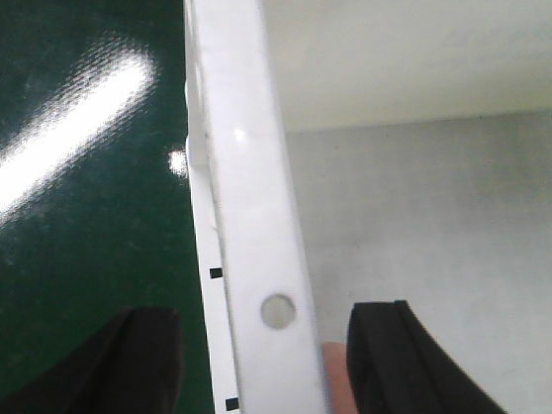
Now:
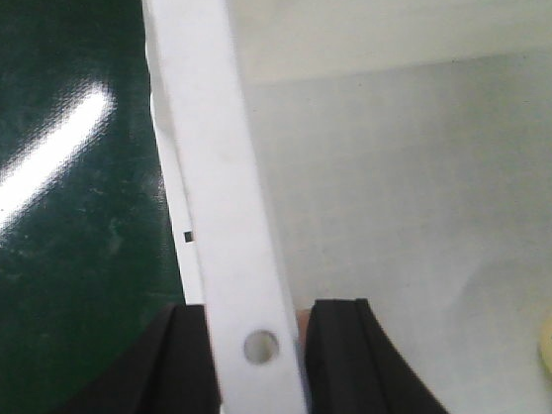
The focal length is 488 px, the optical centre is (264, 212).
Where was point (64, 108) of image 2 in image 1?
[100, 66]
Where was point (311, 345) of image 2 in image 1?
on the gripper
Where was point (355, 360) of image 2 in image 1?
on the gripper
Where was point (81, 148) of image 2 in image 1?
[116, 115]
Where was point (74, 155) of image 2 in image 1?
[107, 123]
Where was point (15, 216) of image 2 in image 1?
[34, 188]
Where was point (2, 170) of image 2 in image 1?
[23, 133]
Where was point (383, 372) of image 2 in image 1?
on the gripper
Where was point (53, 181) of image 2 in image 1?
[81, 152]
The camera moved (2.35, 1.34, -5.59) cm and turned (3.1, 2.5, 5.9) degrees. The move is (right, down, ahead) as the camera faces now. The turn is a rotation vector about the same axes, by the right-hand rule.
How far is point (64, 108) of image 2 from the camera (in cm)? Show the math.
In image 1: (100, 66)
Lens distortion: small
Corrected for the turn = (100, 66) rotated by (-3.1, -2.5, -5.9) degrees = (65, 111)
Disparity in y = 111 - 108 = 3 px, too small to triangulate
Depth by eye ≈ 36.9 cm
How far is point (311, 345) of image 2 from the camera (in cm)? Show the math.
In image 1: it moves with the camera, so can't triangulate
Depth by eye ≈ 9.5 cm
